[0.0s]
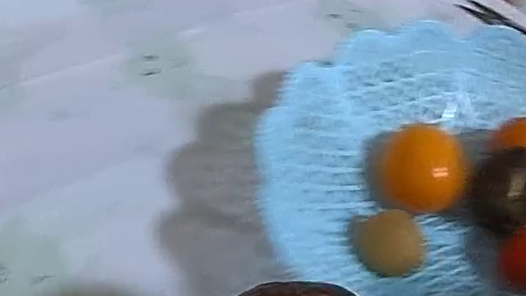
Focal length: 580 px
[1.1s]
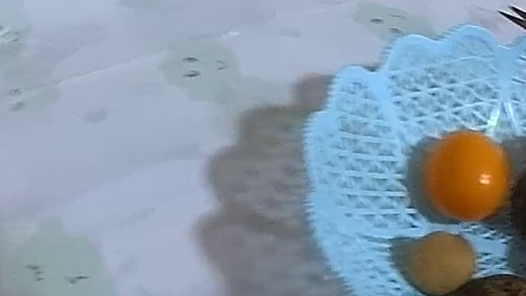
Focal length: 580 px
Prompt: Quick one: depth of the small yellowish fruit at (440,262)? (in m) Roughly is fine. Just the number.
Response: 0.22

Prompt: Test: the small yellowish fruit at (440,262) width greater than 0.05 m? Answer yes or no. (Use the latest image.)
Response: No

